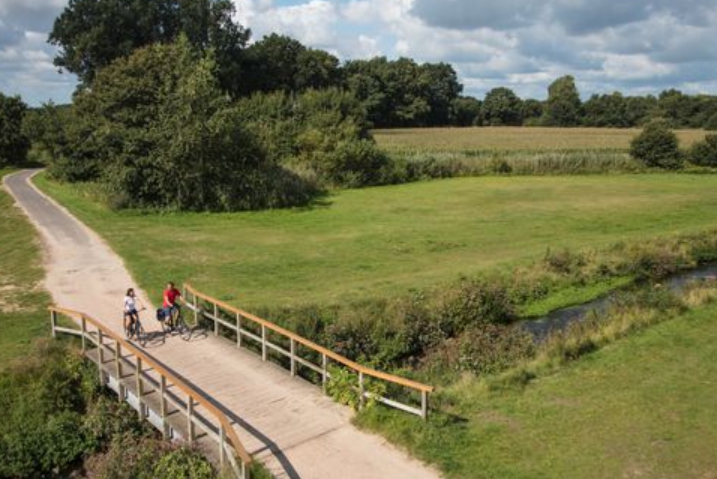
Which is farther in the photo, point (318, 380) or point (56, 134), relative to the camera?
point (56, 134)

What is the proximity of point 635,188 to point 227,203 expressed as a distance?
117 ft

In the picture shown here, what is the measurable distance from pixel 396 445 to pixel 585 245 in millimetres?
22854

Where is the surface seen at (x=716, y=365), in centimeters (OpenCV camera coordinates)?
(1012, 356, 1700)

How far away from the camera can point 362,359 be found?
1923 centimetres

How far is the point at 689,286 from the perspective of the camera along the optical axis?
26527 mm

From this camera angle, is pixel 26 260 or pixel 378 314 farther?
pixel 26 260

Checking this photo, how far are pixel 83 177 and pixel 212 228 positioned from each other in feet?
76.3

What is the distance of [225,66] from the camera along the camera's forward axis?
263ft

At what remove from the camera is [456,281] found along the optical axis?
25.2 meters

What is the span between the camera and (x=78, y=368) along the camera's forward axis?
17.8 meters

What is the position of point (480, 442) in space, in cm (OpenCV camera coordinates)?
(252, 417, 1260)

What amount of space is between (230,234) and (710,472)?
27.8 m

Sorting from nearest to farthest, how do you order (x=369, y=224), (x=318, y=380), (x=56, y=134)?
1. (x=318, y=380)
2. (x=369, y=224)
3. (x=56, y=134)

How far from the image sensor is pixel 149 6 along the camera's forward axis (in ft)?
246

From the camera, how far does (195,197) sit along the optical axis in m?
42.1

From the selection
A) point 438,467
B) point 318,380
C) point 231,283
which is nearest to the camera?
point 438,467

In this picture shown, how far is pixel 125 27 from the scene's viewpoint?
243ft

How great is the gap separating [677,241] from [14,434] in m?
31.2

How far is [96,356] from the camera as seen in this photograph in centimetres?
1783

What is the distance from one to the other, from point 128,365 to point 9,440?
3.09 meters

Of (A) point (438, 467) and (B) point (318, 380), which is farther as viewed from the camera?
(B) point (318, 380)

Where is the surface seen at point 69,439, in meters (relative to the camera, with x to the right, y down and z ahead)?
(-7.05, 4.87, 15.35)
